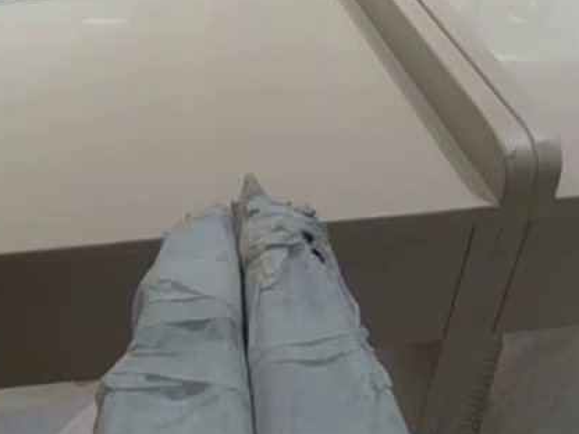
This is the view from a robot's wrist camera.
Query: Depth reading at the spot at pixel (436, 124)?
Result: About 50.0 cm
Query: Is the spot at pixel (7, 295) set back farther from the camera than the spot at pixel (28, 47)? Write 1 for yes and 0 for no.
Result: 0
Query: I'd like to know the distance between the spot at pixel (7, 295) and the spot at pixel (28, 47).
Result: About 19.7 cm
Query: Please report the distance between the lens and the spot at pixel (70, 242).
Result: About 39.6 cm
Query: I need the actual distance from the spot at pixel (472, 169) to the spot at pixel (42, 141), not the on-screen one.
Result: About 22.0 cm
